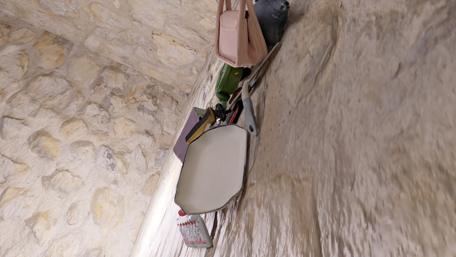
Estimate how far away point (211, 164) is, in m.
0.719
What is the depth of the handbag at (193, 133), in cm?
116.9
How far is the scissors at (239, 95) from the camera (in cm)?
96.1
